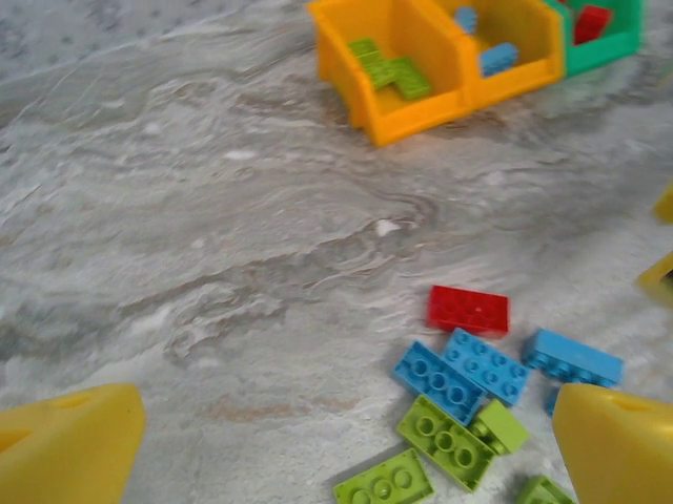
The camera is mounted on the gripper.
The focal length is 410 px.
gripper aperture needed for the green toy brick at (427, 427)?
roughly 0.032 metres
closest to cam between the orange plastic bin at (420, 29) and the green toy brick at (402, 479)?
the green toy brick
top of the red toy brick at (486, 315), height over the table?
roughly 0.022 metres
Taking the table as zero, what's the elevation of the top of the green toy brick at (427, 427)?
roughly 0.022 metres
